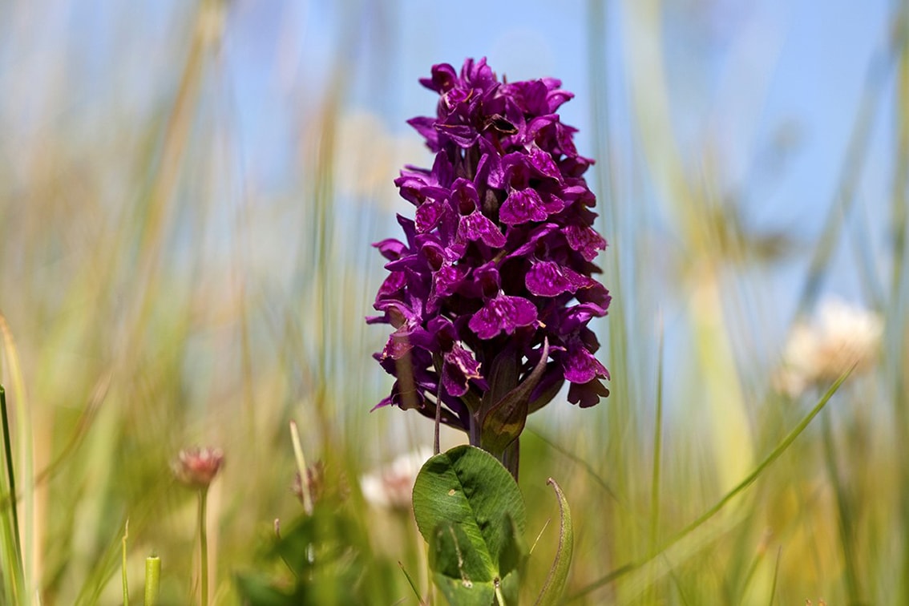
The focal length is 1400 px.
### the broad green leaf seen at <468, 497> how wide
1.5 cm

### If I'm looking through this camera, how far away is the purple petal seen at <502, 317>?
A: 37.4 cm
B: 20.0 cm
B

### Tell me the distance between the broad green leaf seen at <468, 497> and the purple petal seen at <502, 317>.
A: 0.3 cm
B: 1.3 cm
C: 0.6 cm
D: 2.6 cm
D

